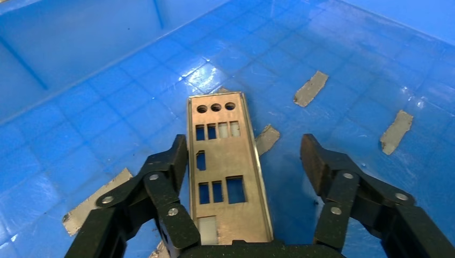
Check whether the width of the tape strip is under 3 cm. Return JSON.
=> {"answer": true}
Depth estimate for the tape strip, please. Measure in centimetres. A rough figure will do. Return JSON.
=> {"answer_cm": 17}
